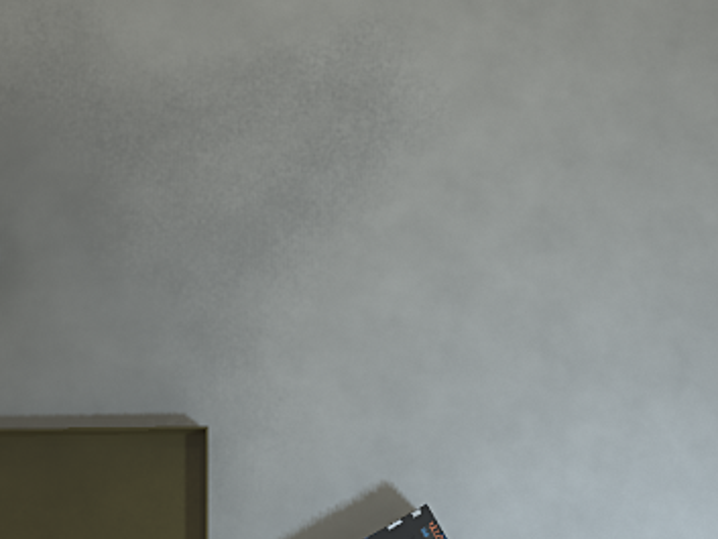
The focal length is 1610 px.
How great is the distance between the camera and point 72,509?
52.12 inches

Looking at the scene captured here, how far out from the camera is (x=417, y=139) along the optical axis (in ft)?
4.79

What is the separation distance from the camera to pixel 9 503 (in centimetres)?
132.1

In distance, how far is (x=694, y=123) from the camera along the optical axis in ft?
4.89

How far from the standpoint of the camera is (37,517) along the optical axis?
1.32 meters
